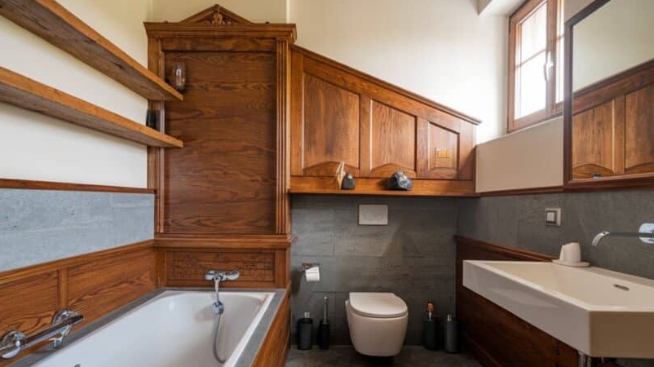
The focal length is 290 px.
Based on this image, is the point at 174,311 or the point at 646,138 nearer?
the point at 646,138

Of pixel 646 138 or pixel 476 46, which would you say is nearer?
pixel 646 138

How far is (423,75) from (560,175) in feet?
4.27

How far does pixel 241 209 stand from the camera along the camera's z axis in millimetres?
2092

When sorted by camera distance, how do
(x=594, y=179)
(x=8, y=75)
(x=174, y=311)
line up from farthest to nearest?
(x=174, y=311) → (x=594, y=179) → (x=8, y=75)

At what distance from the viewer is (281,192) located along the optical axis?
2.07 meters

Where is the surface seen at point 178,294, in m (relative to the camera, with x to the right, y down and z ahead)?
(-0.93, 0.72, 1.82)

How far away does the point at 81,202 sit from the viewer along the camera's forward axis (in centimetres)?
142

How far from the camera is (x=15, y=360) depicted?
1062 millimetres

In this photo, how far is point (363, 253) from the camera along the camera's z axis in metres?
2.30

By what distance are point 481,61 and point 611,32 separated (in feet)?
3.75

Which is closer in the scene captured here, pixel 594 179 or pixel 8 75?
pixel 8 75

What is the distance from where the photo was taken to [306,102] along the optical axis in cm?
226

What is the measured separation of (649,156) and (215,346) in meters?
2.25

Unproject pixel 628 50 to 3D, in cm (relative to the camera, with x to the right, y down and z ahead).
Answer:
(126, -55, 118)

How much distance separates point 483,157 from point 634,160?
1053mm

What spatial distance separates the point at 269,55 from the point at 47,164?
1436mm

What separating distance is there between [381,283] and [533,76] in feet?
6.35

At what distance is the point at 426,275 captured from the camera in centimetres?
230

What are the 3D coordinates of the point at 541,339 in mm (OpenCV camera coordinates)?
(1162, 851, 1467)

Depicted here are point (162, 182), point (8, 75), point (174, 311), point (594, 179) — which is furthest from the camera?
point (162, 182)

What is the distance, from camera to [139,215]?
1.89 metres

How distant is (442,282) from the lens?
2.30m
